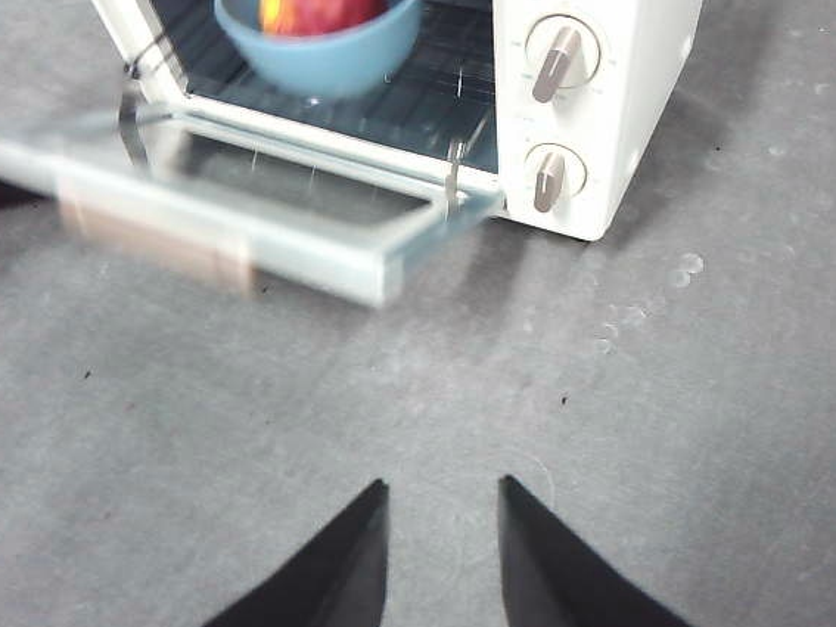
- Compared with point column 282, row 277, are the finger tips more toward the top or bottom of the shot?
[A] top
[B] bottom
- B
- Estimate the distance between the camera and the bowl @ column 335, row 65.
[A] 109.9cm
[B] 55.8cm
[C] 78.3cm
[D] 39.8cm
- D
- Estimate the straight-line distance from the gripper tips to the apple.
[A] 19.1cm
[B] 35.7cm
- B
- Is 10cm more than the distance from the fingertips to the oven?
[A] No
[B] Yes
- A
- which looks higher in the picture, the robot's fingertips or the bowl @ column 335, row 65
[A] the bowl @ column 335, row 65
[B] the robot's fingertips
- A
